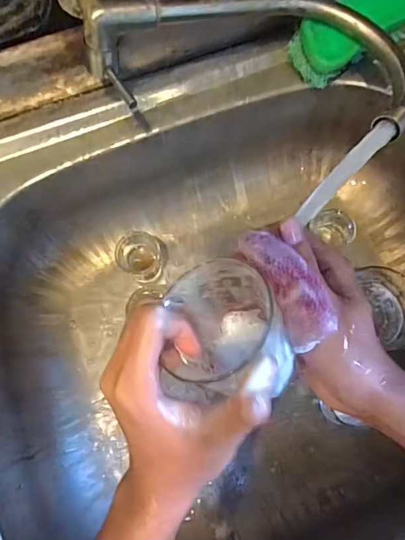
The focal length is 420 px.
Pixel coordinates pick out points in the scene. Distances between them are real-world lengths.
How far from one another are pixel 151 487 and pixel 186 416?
0.058 m

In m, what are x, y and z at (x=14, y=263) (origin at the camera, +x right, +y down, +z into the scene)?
(-0.189, -0.007, 0.426)

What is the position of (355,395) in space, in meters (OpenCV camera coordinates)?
(0.095, 0.077, 0.265)

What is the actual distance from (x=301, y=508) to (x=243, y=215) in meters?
0.306

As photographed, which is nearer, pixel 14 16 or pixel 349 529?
pixel 14 16

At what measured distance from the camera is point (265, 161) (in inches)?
19.46

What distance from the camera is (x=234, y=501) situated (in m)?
0.410

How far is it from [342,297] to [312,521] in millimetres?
233

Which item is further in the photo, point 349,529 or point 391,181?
point 391,181

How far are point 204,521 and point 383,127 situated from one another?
371 mm

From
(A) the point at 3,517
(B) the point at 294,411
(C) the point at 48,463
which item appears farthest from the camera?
(B) the point at 294,411

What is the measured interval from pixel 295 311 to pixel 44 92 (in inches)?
11.88

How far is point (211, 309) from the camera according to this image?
0.291 metres

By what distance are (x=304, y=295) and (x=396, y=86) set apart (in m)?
0.213

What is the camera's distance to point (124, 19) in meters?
0.297

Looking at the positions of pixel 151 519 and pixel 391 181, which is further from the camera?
pixel 391 181

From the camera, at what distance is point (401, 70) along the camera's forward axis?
1.087ft

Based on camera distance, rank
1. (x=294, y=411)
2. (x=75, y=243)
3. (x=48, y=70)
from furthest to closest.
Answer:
(x=75, y=243)
(x=294, y=411)
(x=48, y=70)

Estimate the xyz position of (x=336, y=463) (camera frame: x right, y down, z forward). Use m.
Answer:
(0.126, 0.182, 0.405)

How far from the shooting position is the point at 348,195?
1.613 ft

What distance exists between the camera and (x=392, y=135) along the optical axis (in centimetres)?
30.0

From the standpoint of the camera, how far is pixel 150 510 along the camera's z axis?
0.855 feet

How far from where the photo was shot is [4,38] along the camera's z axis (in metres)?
0.333
